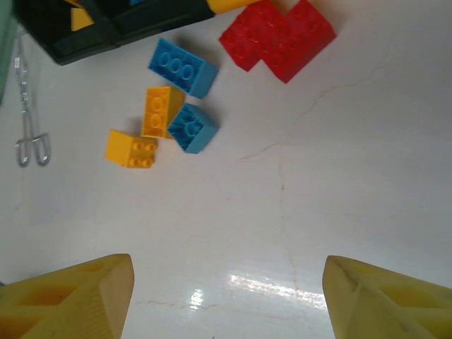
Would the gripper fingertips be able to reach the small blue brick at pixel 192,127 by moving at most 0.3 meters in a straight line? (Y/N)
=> Y
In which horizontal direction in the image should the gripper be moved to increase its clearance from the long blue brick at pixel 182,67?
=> right
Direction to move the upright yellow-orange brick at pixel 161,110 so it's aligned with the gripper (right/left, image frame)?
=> right
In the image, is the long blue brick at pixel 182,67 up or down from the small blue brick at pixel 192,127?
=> up
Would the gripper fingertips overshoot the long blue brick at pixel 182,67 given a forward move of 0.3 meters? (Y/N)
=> Y
